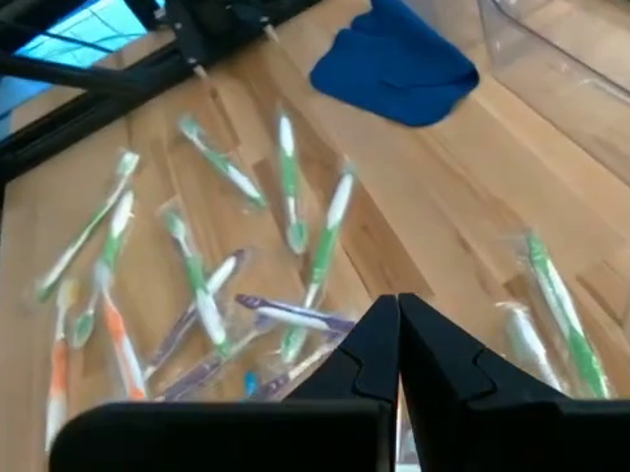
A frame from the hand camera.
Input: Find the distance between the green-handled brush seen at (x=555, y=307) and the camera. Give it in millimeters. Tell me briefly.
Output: 258 millimetres from the camera.
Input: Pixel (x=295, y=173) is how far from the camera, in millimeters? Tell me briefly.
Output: Its depth is about 422 millimetres.
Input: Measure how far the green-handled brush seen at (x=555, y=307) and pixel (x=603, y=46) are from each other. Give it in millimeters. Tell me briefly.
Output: Straight line: 268 millimetres.
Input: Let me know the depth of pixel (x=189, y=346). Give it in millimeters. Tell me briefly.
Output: That's 360 millimetres.
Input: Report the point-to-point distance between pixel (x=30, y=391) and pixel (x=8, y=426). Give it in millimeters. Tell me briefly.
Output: I get 30 millimetres.
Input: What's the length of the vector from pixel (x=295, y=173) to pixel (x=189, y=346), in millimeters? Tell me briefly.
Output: Roughly 184 millimetres.
